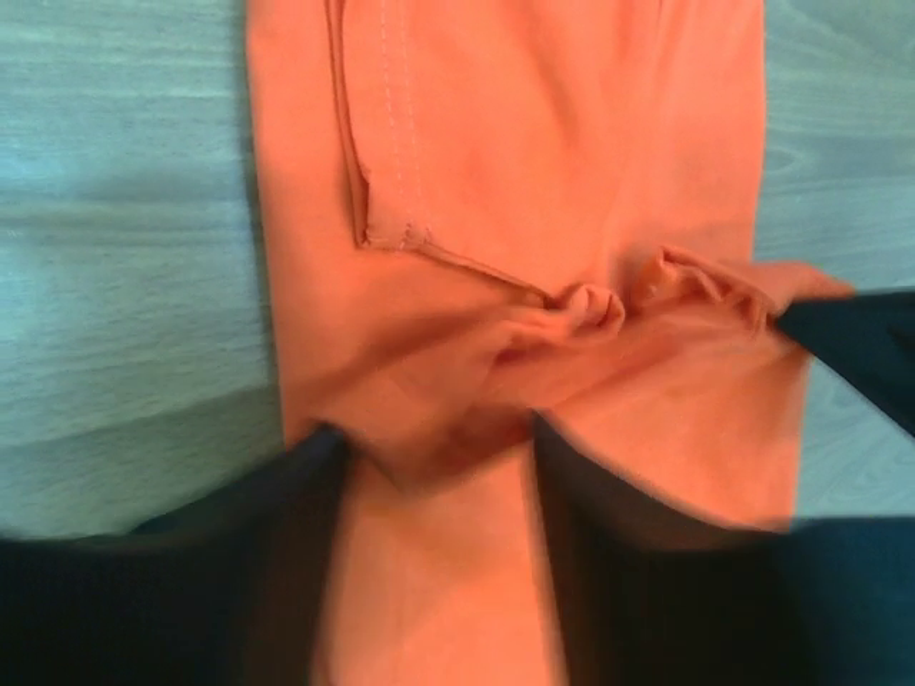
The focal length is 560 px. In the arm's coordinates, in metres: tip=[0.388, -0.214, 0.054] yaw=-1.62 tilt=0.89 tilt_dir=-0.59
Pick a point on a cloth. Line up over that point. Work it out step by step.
Cloth: pixel (509, 189)
Where the gripper would land: (410, 408)
Error right in the picture ≈ 0.037 m
Error up in the picture ≈ 0.065 m
Picture right, in the arm's axes = (cos(yaw), sin(yaw)) = (cos(-1.62), sin(-1.62)) = (-0.049, -0.999)
Picture up, in the arm's axes = (-sin(yaw), cos(yaw)) = (0.999, -0.049)
Move = error right · picture right + error up · picture up = 0.037 · (-0.049, -0.999) + 0.065 · (0.999, -0.049) = (0.063, -0.040) m
New position = tip + move = (0.388, -0.214) + (0.063, -0.040) = (0.451, -0.254) m
Length of the move = √(0.063² + (-0.040)²) = 0.075 m
Already lined up (within 0.02 m)? 0.075 ≥ 0.02, so no
